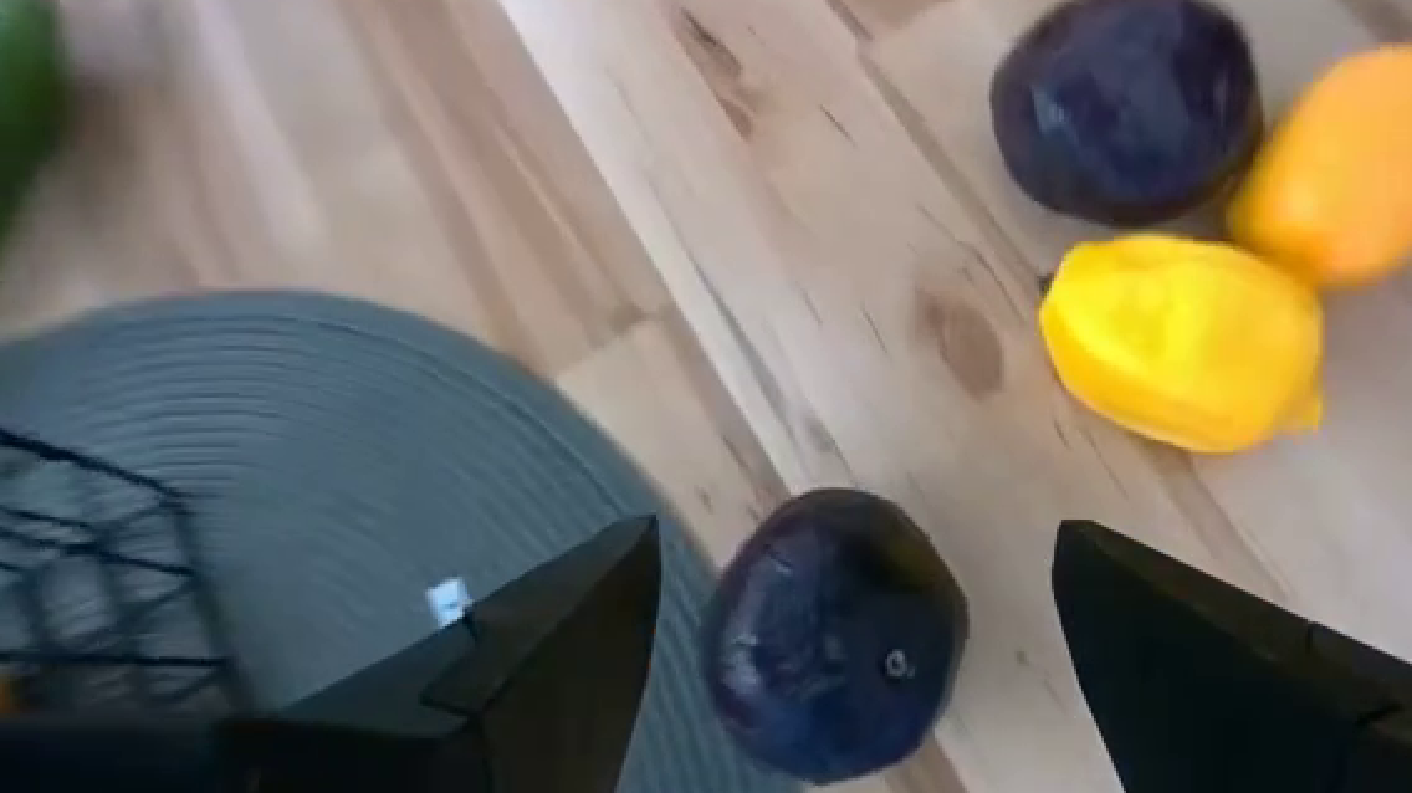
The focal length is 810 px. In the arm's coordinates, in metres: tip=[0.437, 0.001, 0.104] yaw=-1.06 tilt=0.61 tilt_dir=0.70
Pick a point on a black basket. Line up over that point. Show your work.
Black basket: pixel (113, 645)
Going straight down, the gripper lands at: (891, 579)
Error right in the image ≈ -0.233 m
Error up in the image ≈ -0.015 m
Image right, in the arm's axes = (cos(yaw), sin(yaw)) = (cos(-1.06), sin(-1.06)) = (0.489, -0.872)
Image up, in the arm's axes = (-sin(yaw), cos(yaw)) = (0.872, 0.489)
Move = error right × image right + error up × image up = -0.233 × (0.489, -0.872) + (-0.015) × (0.872, 0.489) = (-0.127, 0.196) m
Goal = tip + move = (0.437, 0.001) + (-0.127, 0.196) = (0.310, 0.197) m
Length of the move = √((-0.127)² + 0.196²) = 0.234 m
Lined up to begin with (within 0.02 m)? 0.234 ≥ 0.02, so no
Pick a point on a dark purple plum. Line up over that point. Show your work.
Dark purple plum: pixel (1124, 90)
Going straight down, the gripper lands at: (891, 579)
Error right in the image ≈ 0.059 m
Error up in the image ≈ 0.114 m
Image right, in the arm's axes = (cos(yaw), sin(yaw)) = (cos(-1.06), sin(-1.06)) = (0.489, -0.872)
Image up, in the arm's axes = (-sin(yaw), cos(yaw)) = (0.872, 0.489)
Move = error right × image right + error up × image up = 0.059 × (0.489, -0.872) + 0.114 × (0.872, 0.489) = (0.128, 0.004) m
Goal = tip + move = (0.437, 0.001) + (0.128, 0.004) = (0.565, 0.005) m
Length of the move = √(0.128² + 0.004²) = 0.128 m
Lined up to begin with (within 0.02 m)? 0.128 ≥ 0.02, so no
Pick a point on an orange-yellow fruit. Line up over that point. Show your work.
Orange-yellow fruit: pixel (1356, 190)
Going straight down, the gripper lands at: (891, 579)
Error right in the image ≈ 0.112 m
Error up in the image ≈ 0.090 m
Image right, in the arm's axes = (cos(yaw), sin(yaw)) = (cos(-1.06), sin(-1.06)) = (0.489, -0.872)
Image up, in the arm's axes = (-sin(yaw), cos(yaw)) = (0.872, 0.489)
Move = error right × image right + error up × image up = 0.112 × (0.489, -0.872) + 0.090 × (0.872, 0.489) = (0.133, -0.054) m
Goal = tip + move = (0.437, 0.001) + (0.133, -0.054) = (0.570, -0.053) m
Length of the move = √(0.133² + (-0.054)²) = 0.144 m
Lined up to begin with (within 0.02 m)? 0.144 ≥ 0.02, so no
